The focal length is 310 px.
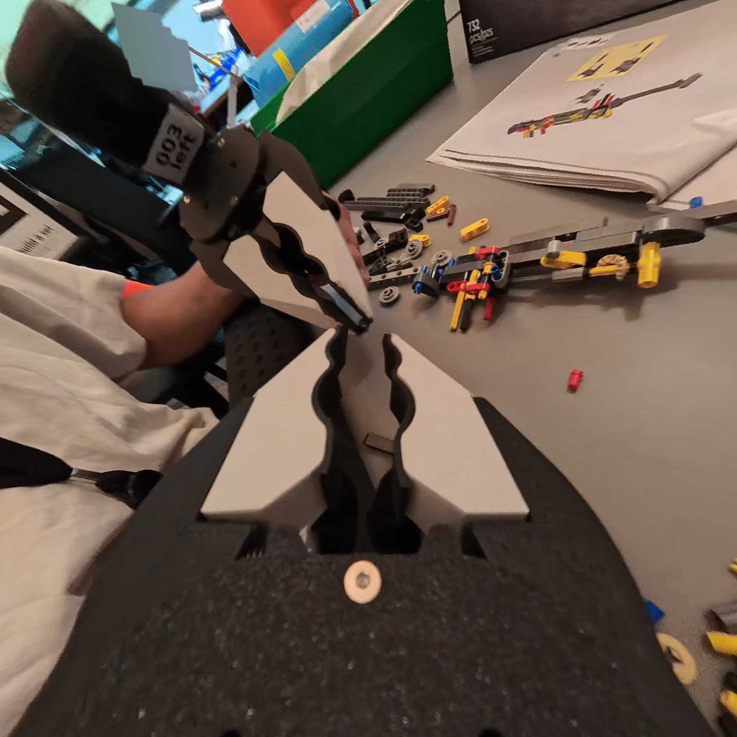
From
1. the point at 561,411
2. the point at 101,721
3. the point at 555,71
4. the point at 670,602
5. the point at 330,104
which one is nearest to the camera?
the point at 101,721

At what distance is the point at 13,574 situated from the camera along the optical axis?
6.44 inches

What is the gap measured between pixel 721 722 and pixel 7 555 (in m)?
0.314

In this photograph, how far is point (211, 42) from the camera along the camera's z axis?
329.8cm

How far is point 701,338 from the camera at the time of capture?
0.152 metres

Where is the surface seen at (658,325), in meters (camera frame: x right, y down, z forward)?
(0.154, -0.023, 0.164)

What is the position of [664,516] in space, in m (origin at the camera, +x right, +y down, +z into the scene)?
(0.122, 0.061, 0.128)

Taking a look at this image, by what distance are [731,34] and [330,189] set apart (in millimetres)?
409

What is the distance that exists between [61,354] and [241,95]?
2.066m

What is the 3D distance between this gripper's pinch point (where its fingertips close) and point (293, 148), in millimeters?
120

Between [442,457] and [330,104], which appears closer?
[442,457]

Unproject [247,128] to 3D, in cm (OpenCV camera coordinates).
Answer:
(-7.3, -14.6, 18.8)

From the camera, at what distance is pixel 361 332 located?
0.525 feet

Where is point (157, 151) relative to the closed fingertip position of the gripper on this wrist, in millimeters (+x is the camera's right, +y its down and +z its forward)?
(-119, -108, 23)

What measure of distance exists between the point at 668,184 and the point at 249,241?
0.831ft

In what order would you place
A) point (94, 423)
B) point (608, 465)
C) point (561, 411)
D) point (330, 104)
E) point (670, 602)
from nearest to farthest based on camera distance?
point (670, 602) → point (608, 465) → point (561, 411) → point (94, 423) → point (330, 104)

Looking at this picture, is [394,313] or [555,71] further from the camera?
[555,71]

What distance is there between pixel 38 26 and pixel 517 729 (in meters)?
0.239

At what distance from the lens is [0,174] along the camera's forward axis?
0.533 meters

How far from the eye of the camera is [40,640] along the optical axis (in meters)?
0.152

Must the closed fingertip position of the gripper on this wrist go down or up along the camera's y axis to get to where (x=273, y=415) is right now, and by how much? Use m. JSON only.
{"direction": "down", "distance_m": 0.029}

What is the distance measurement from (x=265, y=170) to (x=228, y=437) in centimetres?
17.0

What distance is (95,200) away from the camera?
103.3 centimetres

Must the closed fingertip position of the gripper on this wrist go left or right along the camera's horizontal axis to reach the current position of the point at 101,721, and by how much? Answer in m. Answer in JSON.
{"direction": "left", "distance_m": 0.031}

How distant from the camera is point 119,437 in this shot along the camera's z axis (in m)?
0.251

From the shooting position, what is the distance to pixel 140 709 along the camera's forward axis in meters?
0.038

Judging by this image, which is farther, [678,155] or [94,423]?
[94,423]
